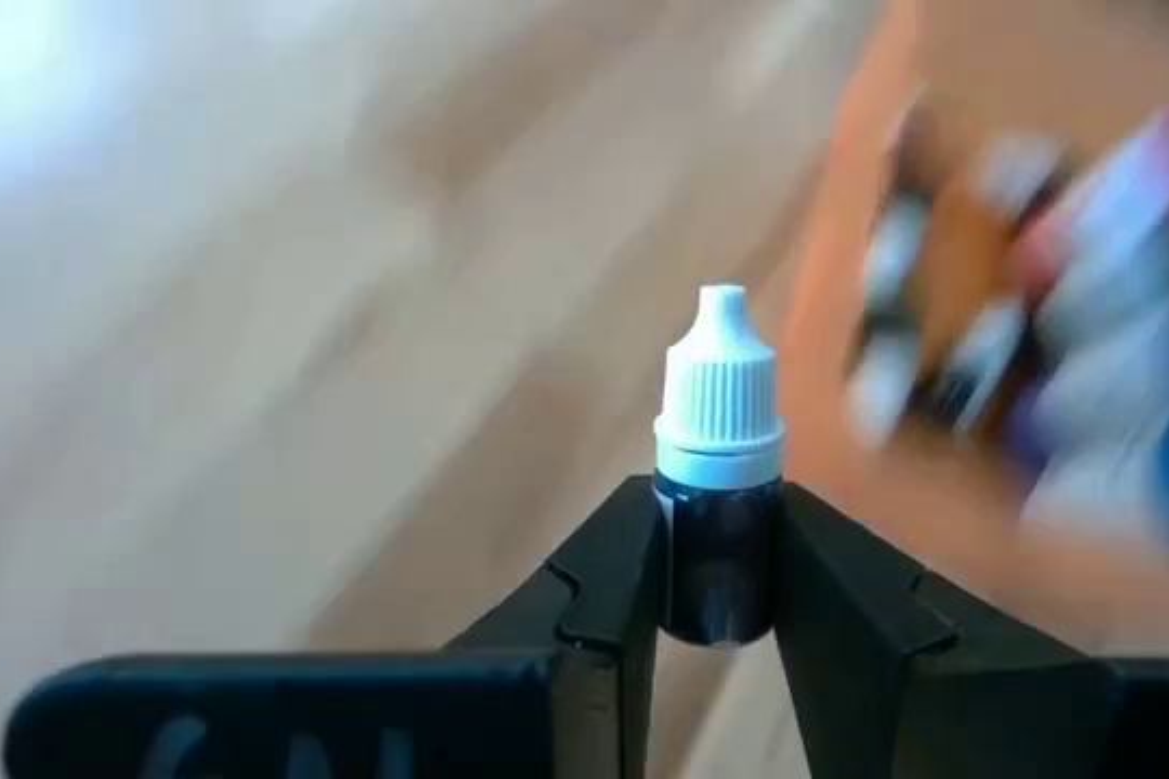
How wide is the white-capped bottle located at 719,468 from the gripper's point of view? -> 0.017 metres
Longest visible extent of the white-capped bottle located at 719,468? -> 0.047 metres
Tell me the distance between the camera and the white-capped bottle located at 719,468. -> 0.088 metres
